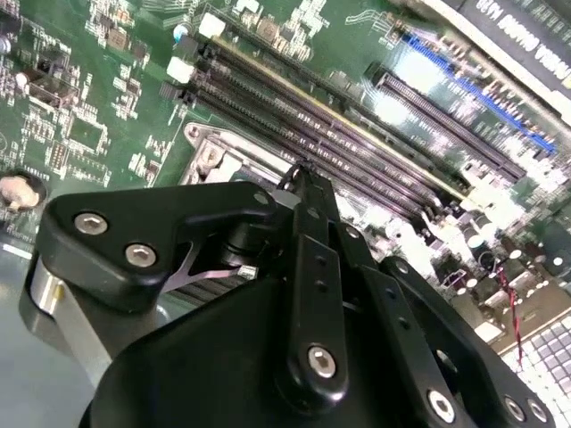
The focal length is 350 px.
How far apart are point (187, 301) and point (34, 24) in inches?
6.72

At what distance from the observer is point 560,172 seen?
182 millimetres

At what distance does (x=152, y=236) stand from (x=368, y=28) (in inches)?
4.88

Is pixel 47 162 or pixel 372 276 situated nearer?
pixel 372 276

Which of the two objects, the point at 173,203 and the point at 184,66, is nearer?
the point at 173,203

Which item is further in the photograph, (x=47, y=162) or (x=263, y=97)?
(x=47, y=162)

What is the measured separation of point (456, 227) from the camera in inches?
7.11

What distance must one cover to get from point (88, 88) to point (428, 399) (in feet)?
0.588

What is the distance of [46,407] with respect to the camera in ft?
0.928

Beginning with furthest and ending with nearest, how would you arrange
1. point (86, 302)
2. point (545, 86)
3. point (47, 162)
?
point (47, 162)
point (545, 86)
point (86, 302)

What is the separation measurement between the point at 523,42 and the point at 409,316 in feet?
0.240

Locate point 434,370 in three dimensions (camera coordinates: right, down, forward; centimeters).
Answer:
(3.2, 3.4, 7.4)

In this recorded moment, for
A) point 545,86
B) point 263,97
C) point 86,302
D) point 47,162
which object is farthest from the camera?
point 47,162

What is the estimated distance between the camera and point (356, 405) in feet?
0.220

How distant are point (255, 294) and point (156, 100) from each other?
0.122 metres

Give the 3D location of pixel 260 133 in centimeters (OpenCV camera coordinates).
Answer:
(-1.1, -3.7, 17.0)

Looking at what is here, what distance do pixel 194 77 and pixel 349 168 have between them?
86mm

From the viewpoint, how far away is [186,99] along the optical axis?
0.151 meters

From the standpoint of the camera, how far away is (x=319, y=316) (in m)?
0.075

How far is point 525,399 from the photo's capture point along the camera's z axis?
0.084 meters

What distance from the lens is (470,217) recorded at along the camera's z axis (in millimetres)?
176

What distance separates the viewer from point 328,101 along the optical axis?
0.160 meters

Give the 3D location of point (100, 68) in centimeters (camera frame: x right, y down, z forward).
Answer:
(-8.3, -6.5, 15.8)
